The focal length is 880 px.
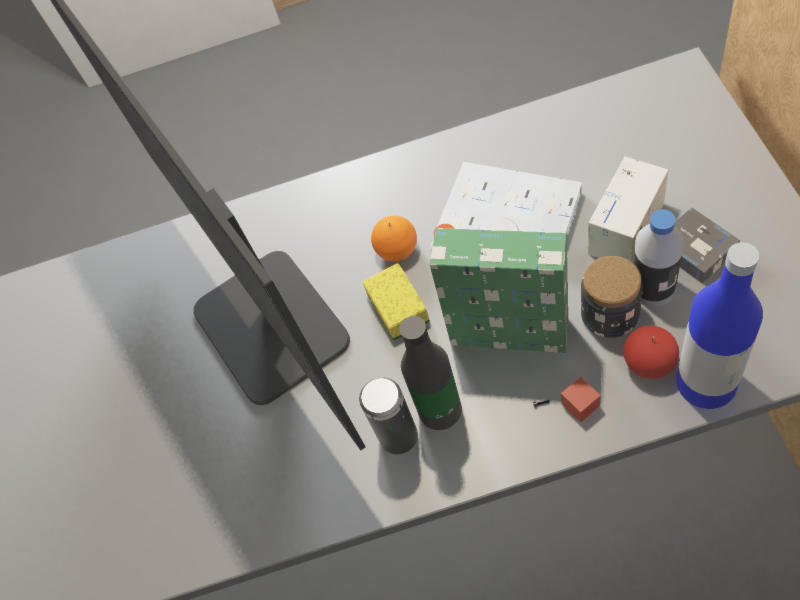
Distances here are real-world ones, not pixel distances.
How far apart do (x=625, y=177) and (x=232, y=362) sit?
2.027ft

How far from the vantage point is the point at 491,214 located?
4.268 feet

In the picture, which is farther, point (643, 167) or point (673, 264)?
point (643, 167)

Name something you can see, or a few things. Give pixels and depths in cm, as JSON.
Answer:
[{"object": "box", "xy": [502, 288], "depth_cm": 107.7}, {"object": "bottle", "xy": [429, 377], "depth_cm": 104.6}]

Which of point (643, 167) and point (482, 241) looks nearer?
point (482, 241)

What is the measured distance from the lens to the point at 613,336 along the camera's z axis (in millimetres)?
1188

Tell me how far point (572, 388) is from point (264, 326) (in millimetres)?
457

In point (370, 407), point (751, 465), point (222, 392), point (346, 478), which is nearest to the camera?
point (370, 407)

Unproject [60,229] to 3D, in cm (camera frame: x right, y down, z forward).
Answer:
(-93.5, -19.4, 241.9)

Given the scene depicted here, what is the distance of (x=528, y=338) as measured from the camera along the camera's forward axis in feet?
3.865

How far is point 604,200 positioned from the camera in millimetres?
1217

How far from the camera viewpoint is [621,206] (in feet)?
3.960

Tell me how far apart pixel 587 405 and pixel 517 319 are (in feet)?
0.461

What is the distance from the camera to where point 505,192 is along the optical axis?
1.317 m

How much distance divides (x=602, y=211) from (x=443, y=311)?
0.874ft

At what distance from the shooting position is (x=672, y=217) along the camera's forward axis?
1.083m

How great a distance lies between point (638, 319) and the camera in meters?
1.193

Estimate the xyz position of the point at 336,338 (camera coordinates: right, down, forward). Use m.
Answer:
(-0.091, 0.055, 1.260)
